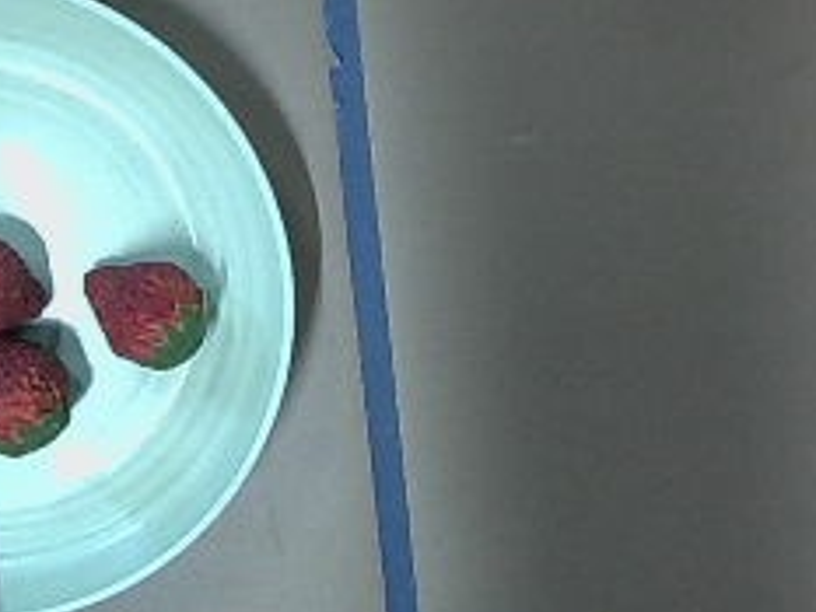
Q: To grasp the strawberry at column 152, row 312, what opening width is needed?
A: about 3.2 centimetres
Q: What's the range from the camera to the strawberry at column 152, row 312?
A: about 46.7 centimetres
